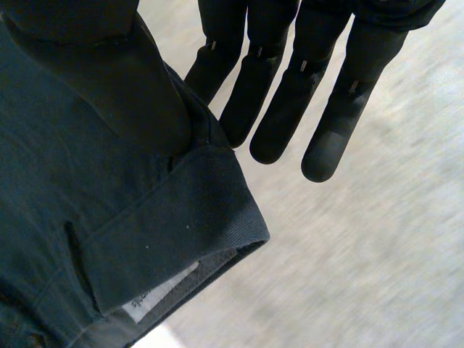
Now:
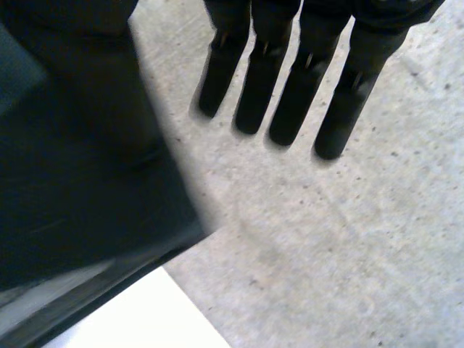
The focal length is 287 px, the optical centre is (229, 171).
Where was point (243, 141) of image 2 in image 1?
hidden
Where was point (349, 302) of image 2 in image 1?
out of view
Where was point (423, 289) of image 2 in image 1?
out of view
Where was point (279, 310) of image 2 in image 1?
out of view
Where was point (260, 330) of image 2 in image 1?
out of view
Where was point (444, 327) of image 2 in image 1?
out of view
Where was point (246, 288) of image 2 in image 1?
out of view
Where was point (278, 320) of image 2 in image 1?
out of view
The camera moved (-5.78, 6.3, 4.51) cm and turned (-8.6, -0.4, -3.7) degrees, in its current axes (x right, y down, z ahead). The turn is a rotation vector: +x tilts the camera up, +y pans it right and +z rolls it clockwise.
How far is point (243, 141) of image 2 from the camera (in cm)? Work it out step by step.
In image 1: hidden, so can't triangulate
Estimated depth ≈ 50.1 cm
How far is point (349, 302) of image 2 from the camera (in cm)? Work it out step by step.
In image 1: out of view, so can't triangulate
Estimated depth ≈ 49.8 cm
